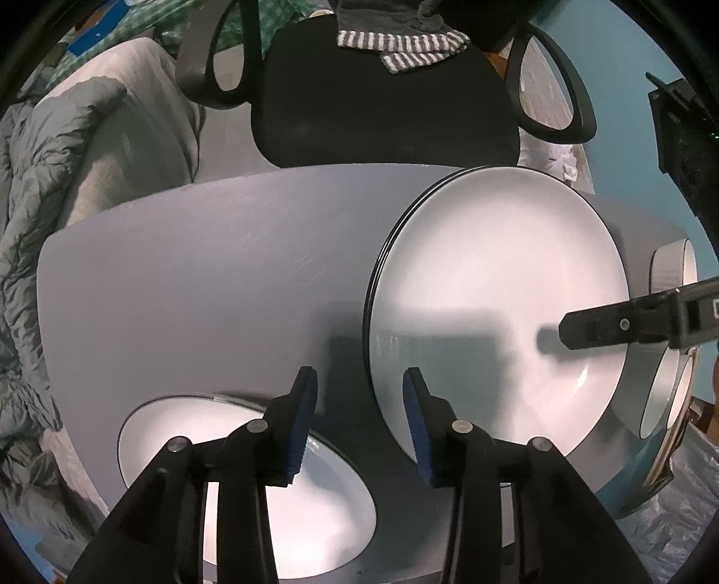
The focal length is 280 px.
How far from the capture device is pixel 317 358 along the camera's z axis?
148mm

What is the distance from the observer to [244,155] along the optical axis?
0.764 m

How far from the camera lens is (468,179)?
0.356 ft

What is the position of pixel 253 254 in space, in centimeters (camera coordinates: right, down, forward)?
(-5.7, -2.6, 14.0)

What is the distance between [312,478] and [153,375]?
119 mm

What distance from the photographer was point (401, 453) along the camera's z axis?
0.158 meters

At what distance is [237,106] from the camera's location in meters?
0.300

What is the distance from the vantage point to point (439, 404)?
86 millimetres

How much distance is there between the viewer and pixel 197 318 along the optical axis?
5.43 inches

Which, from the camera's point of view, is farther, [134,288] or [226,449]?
[134,288]

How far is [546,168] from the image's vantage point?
1.689 feet

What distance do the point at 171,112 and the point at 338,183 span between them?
83.1 cm

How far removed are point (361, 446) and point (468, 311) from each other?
10.3 cm

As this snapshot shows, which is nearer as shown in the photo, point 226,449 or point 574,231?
point 226,449

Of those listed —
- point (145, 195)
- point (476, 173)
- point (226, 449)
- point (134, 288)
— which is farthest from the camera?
point (145, 195)

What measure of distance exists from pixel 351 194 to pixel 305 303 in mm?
65

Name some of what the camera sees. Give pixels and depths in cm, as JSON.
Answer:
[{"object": "black office chair", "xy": [382, 112], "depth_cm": 34.8}, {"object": "grey table", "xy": [202, 270], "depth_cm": 13.6}]

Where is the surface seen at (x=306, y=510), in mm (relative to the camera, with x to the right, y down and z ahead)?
(-35, 142, 147)
